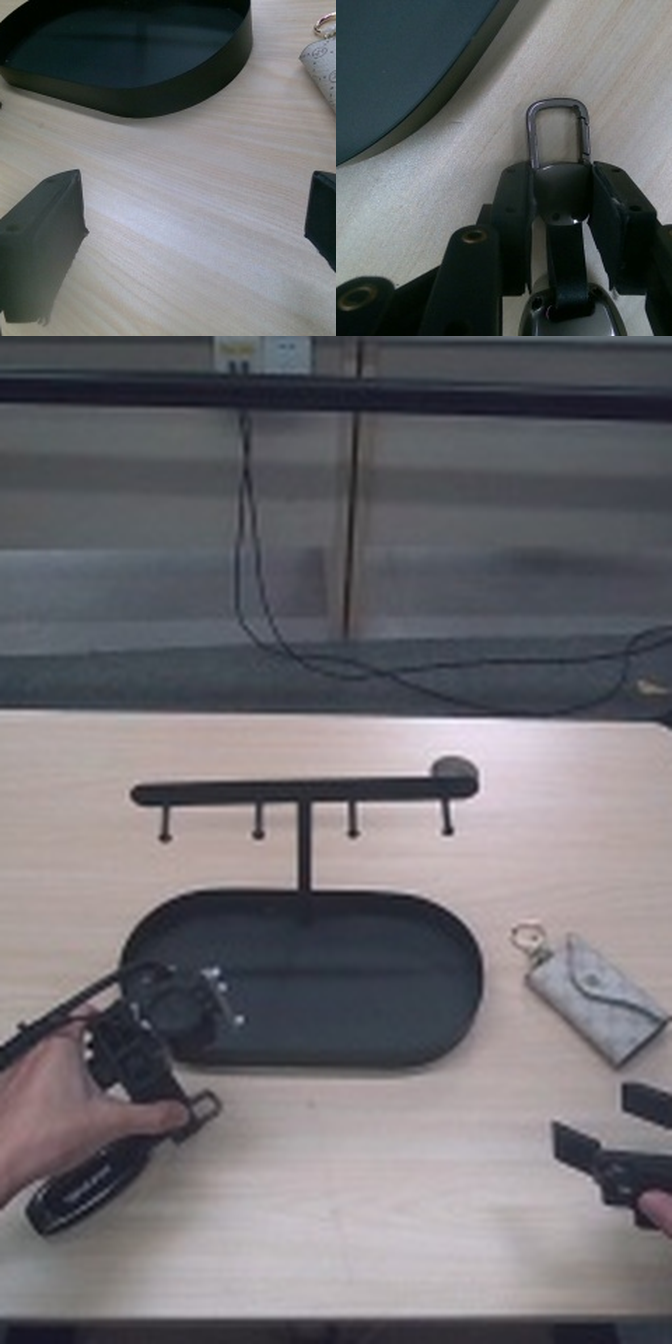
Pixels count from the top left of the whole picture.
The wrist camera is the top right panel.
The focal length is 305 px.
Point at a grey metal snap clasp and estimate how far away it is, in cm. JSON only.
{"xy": [557, 132], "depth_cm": 10.8}
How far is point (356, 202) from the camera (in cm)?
10.4
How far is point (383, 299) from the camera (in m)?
0.05
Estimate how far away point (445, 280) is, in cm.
5.4
